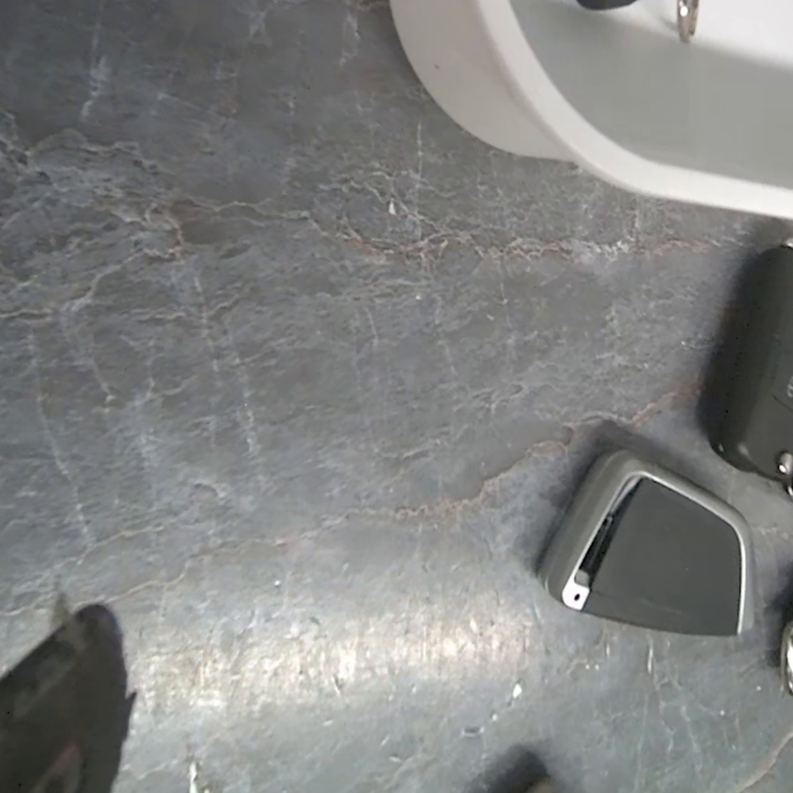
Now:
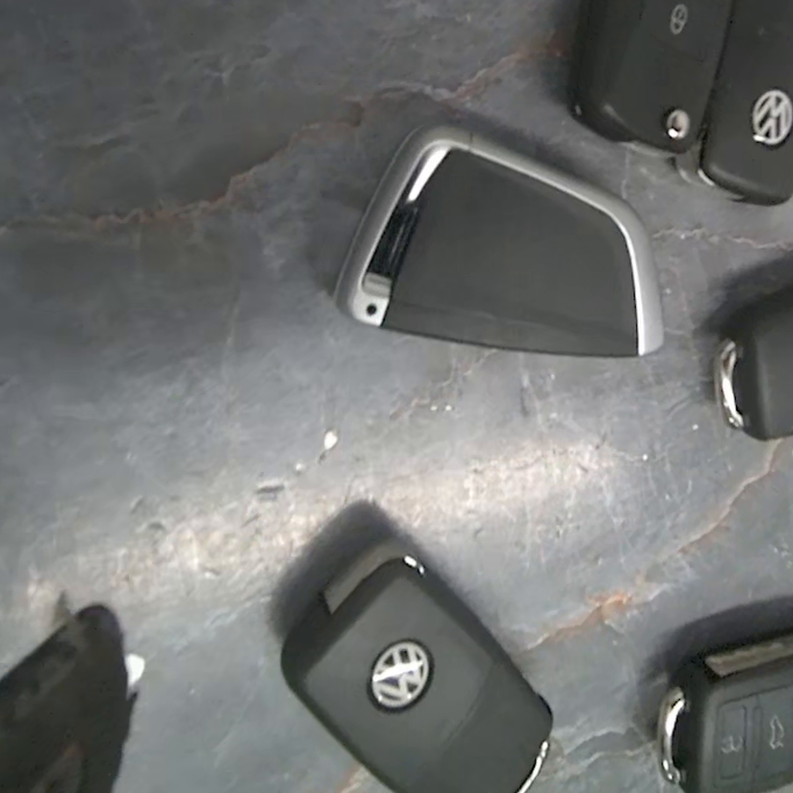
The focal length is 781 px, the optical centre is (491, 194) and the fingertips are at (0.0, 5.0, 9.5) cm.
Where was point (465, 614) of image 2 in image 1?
out of view
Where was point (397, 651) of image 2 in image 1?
out of view
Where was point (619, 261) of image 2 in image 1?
[734, 561]
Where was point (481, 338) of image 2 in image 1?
[639, 620]
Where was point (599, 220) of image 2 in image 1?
[727, 531]
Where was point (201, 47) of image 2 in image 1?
[482, 386]
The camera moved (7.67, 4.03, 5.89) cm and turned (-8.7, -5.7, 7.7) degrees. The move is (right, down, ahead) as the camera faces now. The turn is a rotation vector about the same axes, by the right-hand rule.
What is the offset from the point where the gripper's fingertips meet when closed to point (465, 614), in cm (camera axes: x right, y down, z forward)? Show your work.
Match in image 1: out of view, so can't triangulate
Depth by eye ~ 16.8 cm
Right of the camera ~ -0.6 cm
Down from the camera ~ 8.5 cm
Offset = (right, down, depth) - fingertips = (-0.6, 8.5, 16.8) - (0.0, 5.0, 9.5) = (-0.6, 3.5, 7.3) cm
Between the fingers? no
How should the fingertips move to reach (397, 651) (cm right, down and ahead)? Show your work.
Match in image 1: out of view, so can't triangulate
Depth by eye ~ 15.8 cm
Right of the camera ~ -1.9 cm
Down from the camera ~ 8.7 cm
Offset = (right, down, depth) - fingertips = (-1.9, 8.7, 15.8) - (0.0, 5.0, 9.5) = (-1.9, 3.7, 6.3) cm
Between the fingers? no
